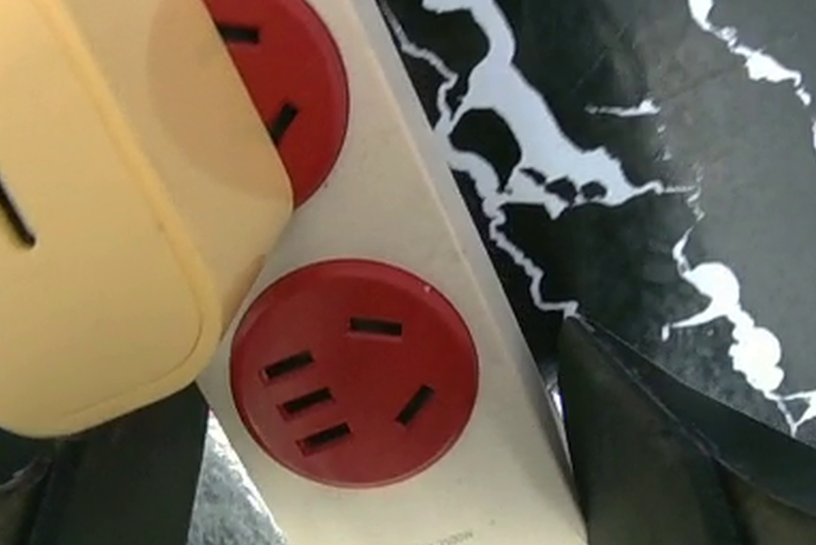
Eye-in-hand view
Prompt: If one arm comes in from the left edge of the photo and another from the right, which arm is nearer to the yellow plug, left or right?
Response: Left.

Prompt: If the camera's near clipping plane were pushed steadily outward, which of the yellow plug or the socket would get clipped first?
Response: The yellow plug.

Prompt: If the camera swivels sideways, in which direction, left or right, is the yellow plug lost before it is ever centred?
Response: Right.

